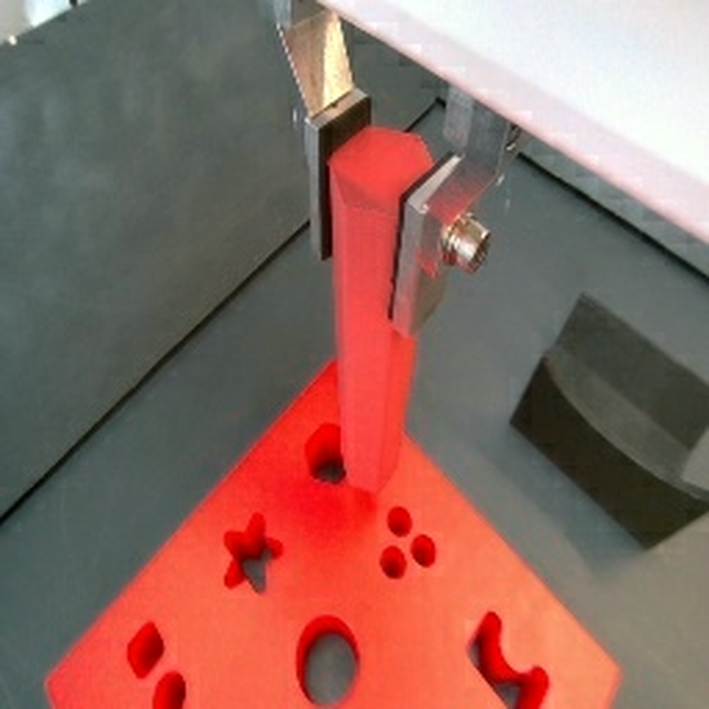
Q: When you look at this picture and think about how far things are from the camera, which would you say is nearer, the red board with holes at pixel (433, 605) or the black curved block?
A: The red board with holes.
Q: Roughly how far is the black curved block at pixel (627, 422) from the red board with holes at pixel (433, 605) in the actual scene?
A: 8.5 in.
